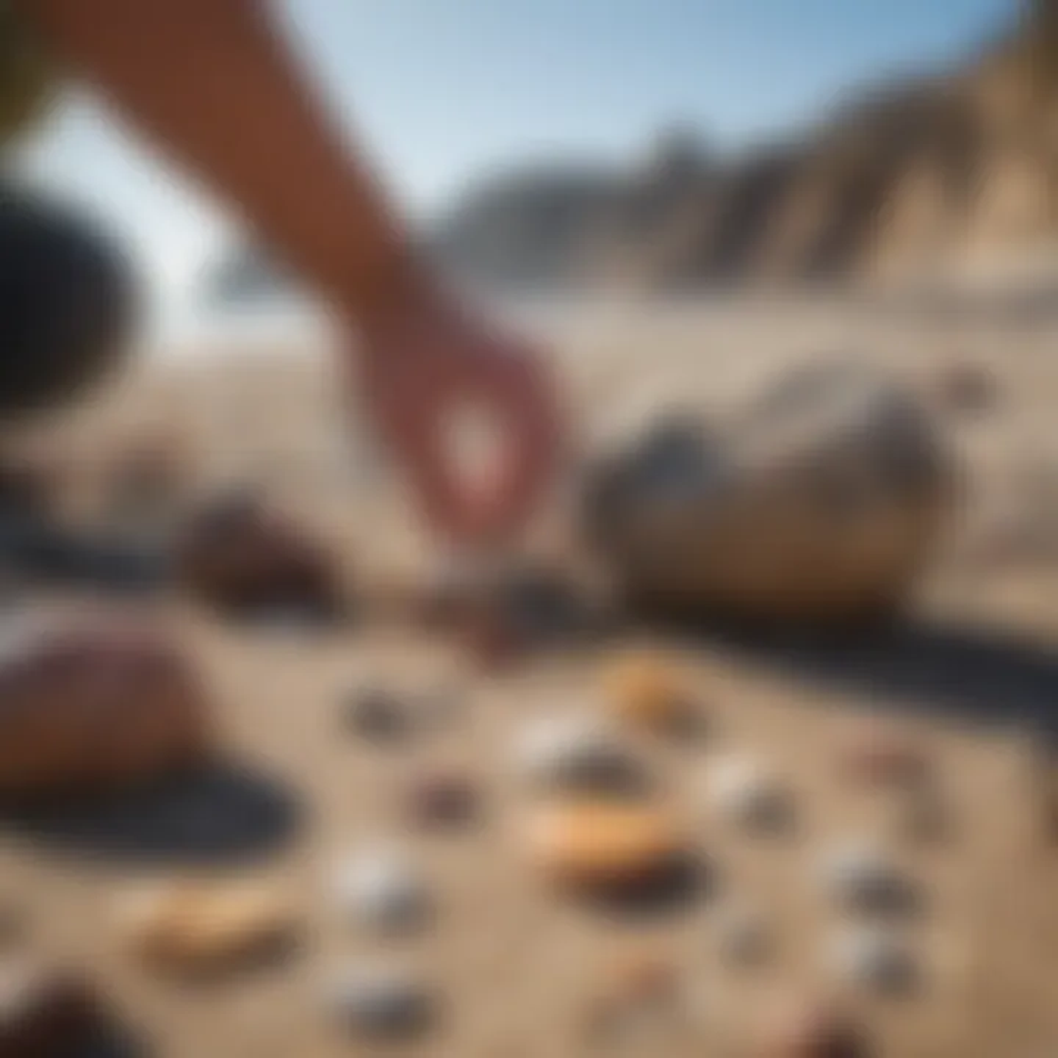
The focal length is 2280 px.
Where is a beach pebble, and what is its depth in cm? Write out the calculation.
Position in the image: (207, 925)
Edge pixels: (122, 927), (297, 922)
Size in the image = √((297 − 122)² + (927 − 922)²) = 175 px
True size ≈ 6.1 cm
Distance = focal length × true size ÷ size in the image = 2280 × 6.1 ÷ 175 = 79.5 cm
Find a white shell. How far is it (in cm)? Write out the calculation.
Position in the image: (573, 754)
Edge pixels: (515, 745), (638, 764)
Size in the image = √((638 − 515)² + (764 − 745)²) = 124 px
True size ≈ 5.1 cm
Distance = focal length × true size ÷ size in the image = 2280 × 5.1 ÷ 124 = 93.8 cm
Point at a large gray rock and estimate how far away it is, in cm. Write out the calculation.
Position in the image: (779, 504)
Edge pixels: (591, 540), (949, 469)
Size in the image = √((949 − 591)² + (540 − 469)²) = 365 px
True size ≈ 18.6 cm
Distance = focal length × true size ÷ size in the image = 2280 × 18.6 ÷ 365 = 116.2 cm
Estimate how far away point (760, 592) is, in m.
1.15
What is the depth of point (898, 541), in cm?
114.9
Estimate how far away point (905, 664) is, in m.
1.10
